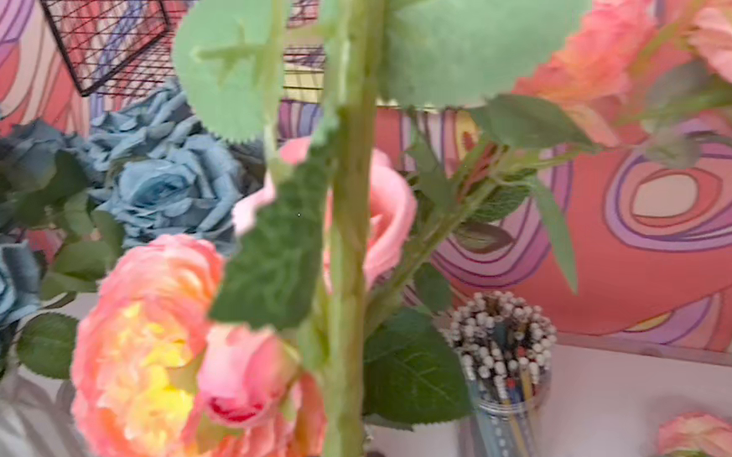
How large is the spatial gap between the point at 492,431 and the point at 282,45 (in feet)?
1.520

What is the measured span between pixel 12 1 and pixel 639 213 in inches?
30.77

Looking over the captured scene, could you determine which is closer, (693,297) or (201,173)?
(201,173)

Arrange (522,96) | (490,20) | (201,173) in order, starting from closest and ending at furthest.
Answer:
1. (490,20)
2. (522,96)
3. (201,173)

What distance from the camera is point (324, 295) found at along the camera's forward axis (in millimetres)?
88

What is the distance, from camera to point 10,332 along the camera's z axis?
339 millimetres

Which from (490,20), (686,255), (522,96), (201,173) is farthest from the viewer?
(686,255)

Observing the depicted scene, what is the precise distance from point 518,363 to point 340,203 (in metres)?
0.413

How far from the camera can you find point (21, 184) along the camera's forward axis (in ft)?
1.205

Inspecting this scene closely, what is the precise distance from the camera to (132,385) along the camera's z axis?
0.176 metres

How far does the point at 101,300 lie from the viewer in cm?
19.1

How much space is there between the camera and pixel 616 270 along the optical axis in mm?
670

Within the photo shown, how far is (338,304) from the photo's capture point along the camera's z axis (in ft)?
0.283

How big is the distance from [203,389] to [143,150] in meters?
0.232

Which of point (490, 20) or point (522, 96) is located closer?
point (490, 20)

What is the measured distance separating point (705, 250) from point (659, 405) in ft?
0.533

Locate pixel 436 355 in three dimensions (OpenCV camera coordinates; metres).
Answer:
(0.028, 0.047, 0.241)

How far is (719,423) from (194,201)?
51.5 centimetres

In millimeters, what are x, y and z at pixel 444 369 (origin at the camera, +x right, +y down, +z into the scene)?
(31, 52, 239)

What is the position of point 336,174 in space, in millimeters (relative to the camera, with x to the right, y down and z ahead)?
(-4, -8, 81)

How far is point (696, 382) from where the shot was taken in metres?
0.645

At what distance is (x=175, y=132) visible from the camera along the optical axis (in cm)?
33.8
